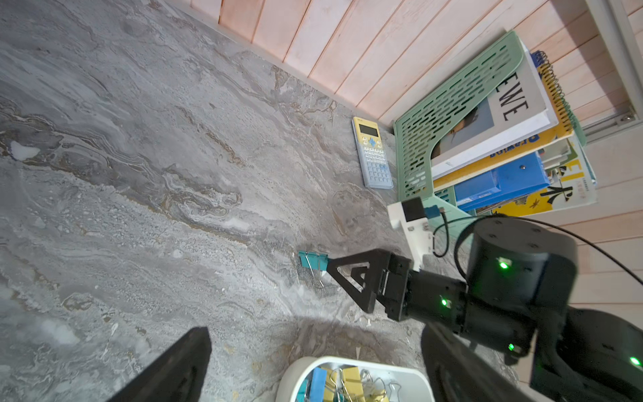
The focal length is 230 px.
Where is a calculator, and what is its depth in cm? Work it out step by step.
Position in the image: (376, 173)
Edges: (364, 119), (379, 188)
Size in pixels = √((379 − 364)² + (188 − 119)²) = 71 px
Real size ≈ 16.0 cm
Depth = focal length × real size / size in pixels = 230 × 16.0 / 71 = 51.8 cm
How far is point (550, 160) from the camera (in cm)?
43.3
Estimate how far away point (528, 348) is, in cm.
19.7
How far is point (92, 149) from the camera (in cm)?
26.5
